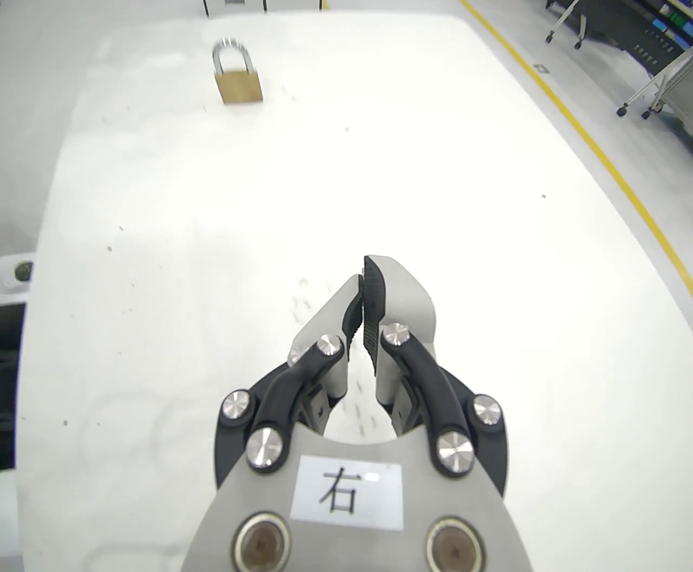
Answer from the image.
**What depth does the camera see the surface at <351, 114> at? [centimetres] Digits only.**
30.5

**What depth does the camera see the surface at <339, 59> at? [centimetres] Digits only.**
35.8

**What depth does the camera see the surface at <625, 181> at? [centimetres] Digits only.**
142.3

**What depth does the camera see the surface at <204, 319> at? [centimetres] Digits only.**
19.3

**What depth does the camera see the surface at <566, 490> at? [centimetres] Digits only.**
15.9

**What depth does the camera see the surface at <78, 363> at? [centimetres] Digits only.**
17.5

